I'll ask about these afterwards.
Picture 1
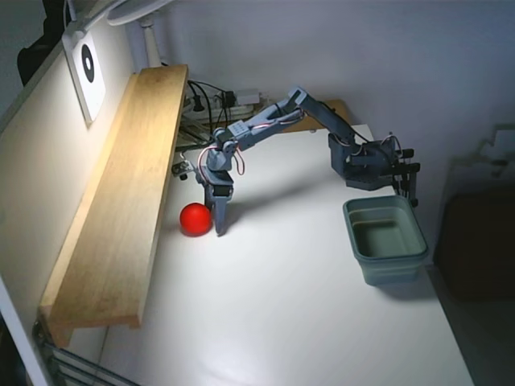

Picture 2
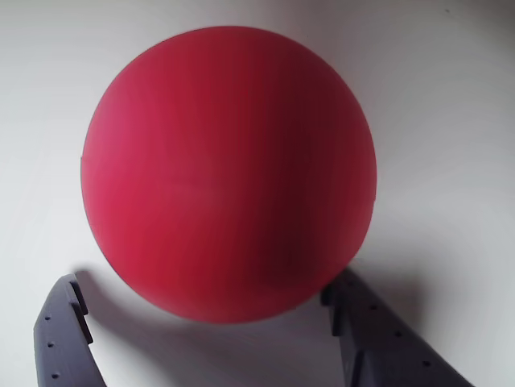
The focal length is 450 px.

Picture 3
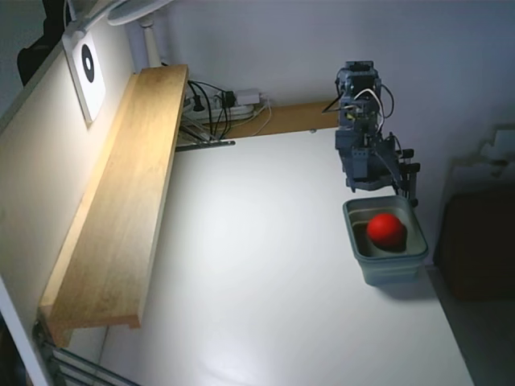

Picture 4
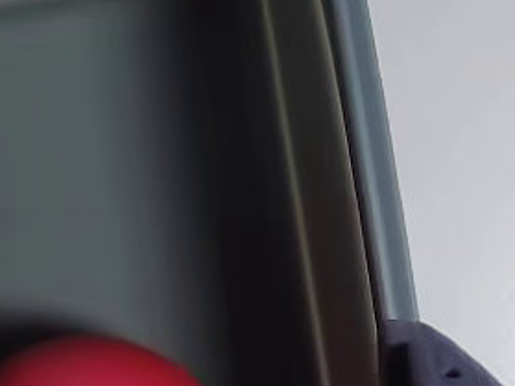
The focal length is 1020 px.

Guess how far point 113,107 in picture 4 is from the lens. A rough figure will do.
Roughly 25 centimetres
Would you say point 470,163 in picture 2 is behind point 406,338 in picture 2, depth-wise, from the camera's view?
Yes
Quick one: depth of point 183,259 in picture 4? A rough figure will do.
Roughly 25 centimetres
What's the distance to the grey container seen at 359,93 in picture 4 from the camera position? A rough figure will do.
Roughly 19 centimetres
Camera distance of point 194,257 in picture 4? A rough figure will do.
Roughly 25 centimetres
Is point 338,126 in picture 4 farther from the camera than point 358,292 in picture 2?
Yes
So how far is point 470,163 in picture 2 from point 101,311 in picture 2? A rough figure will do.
Roughly 13 centimetres
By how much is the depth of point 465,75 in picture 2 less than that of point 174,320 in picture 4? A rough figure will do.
12 centimetres
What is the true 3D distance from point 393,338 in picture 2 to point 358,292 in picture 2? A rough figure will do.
Roughly 2 centimetres
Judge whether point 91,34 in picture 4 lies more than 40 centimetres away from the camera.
No
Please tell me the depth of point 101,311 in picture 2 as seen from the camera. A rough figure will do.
Roughly 13 centimetres
